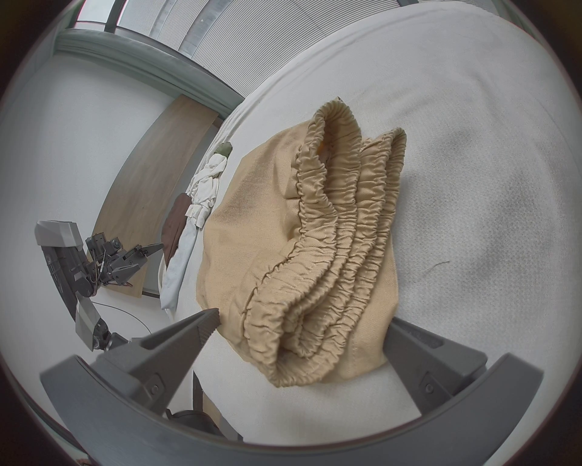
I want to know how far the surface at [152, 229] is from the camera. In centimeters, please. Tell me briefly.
From the lens, the surface at [152, 229] is about 75 cm away.
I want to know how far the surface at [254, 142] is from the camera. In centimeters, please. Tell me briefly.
From the lens, the surface at [254, 142] is about 33 cm away.
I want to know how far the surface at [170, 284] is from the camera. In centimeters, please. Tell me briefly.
From the lens, the surface at [170, 284] is about 40 cm away.
